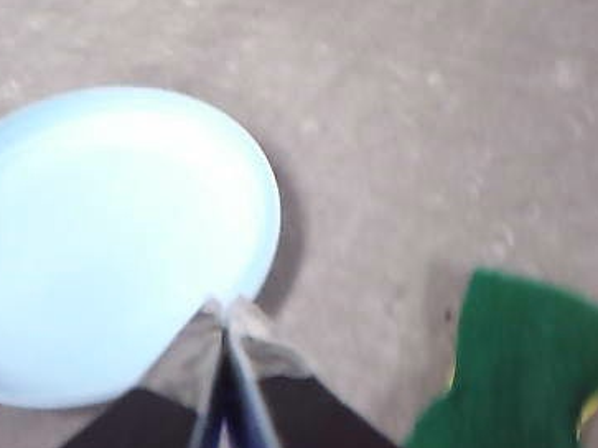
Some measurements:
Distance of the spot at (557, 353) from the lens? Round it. Maybe 12 inches.
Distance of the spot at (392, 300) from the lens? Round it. Maybe 15 inches.
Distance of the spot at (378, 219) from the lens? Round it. Maybe 16 inches.
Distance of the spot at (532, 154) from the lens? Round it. Maybe 17 inches.
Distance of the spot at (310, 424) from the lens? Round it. Maybe 4 inches.
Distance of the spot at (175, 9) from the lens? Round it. Maybe 20 inches.
